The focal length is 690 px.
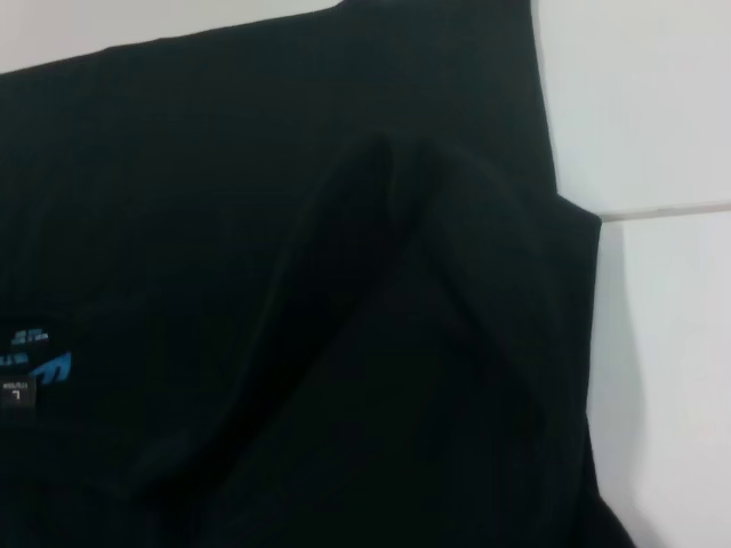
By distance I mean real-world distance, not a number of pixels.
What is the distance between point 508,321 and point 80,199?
0.803 ft

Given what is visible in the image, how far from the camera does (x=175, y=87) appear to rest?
41.8 cm

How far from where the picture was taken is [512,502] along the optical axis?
0.216 meters

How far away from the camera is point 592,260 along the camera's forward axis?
0.264 metres

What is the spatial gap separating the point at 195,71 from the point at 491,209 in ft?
0.775

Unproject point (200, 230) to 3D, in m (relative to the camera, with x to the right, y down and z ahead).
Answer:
(-0.083, -0.022, 0.333)

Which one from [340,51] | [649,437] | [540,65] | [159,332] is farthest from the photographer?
[340,51]

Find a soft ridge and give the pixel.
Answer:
(376, 207)

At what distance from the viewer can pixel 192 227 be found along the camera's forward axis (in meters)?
0.335

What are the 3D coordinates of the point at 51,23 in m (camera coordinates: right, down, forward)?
(-0.236, -0.186, 0.514)

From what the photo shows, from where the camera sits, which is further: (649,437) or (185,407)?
(185,407)

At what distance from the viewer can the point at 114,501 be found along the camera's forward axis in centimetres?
25.2

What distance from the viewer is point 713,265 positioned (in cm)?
25.6

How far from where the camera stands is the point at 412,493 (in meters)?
0.226

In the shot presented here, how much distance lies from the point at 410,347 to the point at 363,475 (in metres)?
0.051

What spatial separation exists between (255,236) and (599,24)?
8.20 inches

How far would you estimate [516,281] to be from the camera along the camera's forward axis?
0.841 feet

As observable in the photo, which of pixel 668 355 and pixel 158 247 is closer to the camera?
pixel 668 355
